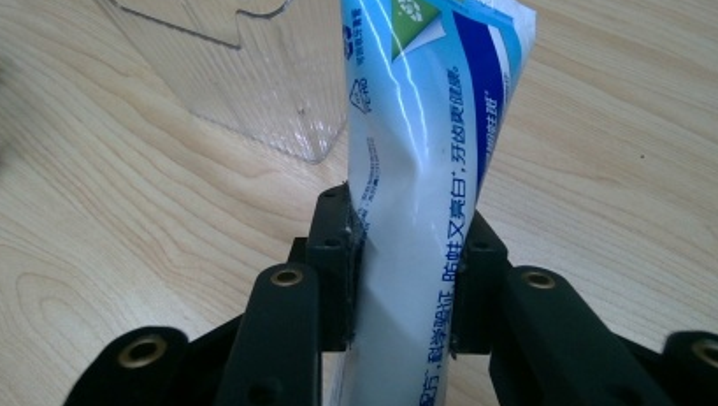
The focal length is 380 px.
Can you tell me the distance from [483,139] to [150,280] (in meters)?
0.19

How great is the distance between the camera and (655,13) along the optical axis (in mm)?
251

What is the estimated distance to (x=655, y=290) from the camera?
182 millimetres

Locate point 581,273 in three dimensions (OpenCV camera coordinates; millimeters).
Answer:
(110, 35, 187)

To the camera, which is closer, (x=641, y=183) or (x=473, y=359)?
(x=473, y=359)

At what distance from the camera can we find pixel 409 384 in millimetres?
80

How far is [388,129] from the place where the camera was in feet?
0.24

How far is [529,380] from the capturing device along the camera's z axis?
0.203 feet

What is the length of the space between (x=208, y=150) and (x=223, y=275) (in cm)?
7.9

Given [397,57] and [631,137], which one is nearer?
[397,57]

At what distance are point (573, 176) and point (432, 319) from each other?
0.558 feet

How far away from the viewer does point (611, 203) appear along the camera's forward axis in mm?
200

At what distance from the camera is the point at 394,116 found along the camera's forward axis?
72mm

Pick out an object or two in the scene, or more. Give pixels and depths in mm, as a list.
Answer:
- tube [418,171]: 72 mm

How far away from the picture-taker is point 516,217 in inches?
7.91

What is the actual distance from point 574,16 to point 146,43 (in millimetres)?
261

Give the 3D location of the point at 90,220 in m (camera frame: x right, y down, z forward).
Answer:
(-0.154, 0.010, 0.217)

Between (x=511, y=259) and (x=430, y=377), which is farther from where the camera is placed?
(x=511, y=259)
